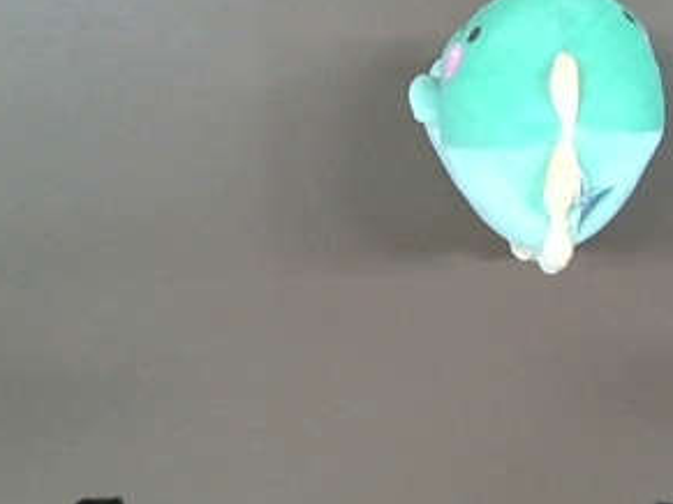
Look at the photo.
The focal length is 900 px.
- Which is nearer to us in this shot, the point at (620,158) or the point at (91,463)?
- the point at (620,158)
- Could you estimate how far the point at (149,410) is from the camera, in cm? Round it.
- 61 cm
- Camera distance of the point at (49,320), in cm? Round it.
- 61 cm
